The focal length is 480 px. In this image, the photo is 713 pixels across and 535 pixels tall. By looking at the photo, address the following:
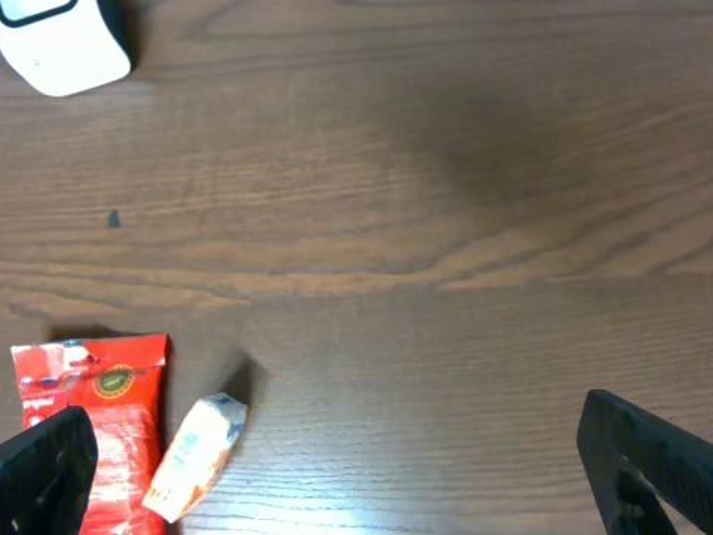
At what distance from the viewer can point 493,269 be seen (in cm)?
35.2

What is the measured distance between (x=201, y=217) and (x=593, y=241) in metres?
0.294

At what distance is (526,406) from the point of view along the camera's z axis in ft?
1.092

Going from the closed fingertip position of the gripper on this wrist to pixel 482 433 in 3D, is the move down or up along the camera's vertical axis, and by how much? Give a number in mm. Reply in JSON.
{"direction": "down", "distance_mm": 78}

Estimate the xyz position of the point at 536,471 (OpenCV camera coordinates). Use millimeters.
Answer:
(118, 135, 325)

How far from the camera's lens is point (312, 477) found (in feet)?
1.101

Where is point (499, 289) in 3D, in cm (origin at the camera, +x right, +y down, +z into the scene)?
(10.1, 1.5, 34.9)

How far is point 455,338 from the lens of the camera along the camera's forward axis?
34.5 cm

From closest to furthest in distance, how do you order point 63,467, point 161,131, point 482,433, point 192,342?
point 63,467, point 482,433, point 192,342, point 161,131

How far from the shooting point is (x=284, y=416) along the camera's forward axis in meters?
0.345

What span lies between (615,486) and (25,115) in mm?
508

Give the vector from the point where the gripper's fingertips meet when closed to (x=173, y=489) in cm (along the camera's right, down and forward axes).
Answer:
(-10.8, 10.4, 19.8)

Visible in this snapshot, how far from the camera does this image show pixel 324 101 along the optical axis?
0.390 m

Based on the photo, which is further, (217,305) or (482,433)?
(217,305)

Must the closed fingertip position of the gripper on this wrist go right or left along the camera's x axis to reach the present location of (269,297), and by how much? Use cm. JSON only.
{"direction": "left", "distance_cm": 6.0}

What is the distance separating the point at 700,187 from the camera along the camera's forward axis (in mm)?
351

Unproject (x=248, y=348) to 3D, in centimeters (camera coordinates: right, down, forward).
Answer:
(-8.1, 6.0, 35.7)

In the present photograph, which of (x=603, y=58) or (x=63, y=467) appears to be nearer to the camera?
(x=63, y=467)

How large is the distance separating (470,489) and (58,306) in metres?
0.343

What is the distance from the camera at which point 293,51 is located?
40.1cm

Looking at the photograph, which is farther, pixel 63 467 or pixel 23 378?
pixel 23 378

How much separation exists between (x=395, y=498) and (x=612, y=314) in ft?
0.637

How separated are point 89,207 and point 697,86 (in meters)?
0.481

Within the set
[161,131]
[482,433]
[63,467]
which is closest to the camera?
[63,467]

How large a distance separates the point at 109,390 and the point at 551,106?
1.267 ft

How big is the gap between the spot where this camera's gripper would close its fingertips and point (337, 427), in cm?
25.8

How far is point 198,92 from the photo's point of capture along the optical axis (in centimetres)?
40.2
